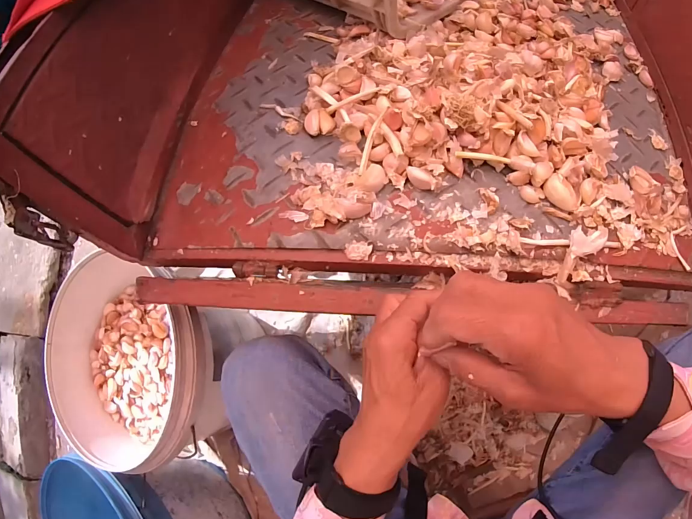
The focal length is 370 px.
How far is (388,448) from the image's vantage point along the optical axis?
21.2 cm

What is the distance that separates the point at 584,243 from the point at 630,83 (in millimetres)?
305

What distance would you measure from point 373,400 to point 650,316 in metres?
0.305

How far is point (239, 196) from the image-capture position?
1.197 ft

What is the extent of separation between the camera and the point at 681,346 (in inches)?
9.56

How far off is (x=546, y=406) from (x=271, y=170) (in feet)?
1.057

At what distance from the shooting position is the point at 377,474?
21.2cm

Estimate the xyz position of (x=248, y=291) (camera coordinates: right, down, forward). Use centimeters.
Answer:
(-8.7, 2.6, 32.5)

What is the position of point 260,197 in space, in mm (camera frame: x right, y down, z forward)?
(-86, -62, 360)

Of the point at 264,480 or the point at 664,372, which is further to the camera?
the point at 264,480

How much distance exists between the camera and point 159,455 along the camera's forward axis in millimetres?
386

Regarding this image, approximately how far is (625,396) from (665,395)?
0.107 feet

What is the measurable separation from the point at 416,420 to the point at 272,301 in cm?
16.5

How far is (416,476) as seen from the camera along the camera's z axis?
14.82 inches

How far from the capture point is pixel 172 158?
1.279ft

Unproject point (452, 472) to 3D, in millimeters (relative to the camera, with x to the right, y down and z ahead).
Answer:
(177, 382, 572)

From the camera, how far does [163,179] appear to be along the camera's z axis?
0.378 m

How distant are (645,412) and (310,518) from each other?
23.8 cm

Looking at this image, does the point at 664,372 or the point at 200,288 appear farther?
the point at 200,288

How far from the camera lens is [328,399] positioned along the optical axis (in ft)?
1.112
